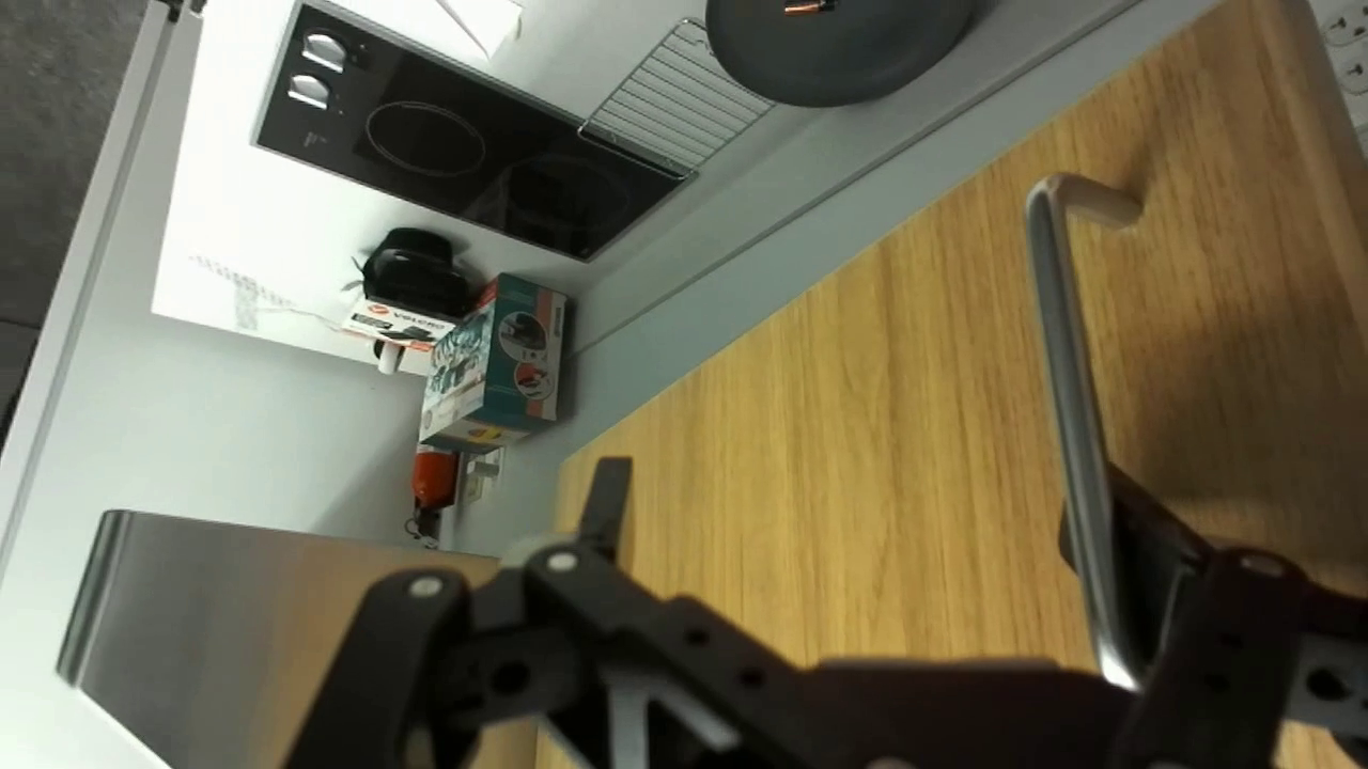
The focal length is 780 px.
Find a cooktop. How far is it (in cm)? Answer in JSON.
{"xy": [382, 113], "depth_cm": 96.3}
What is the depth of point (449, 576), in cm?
11.0
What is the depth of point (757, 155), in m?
1.03
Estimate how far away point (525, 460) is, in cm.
145.1
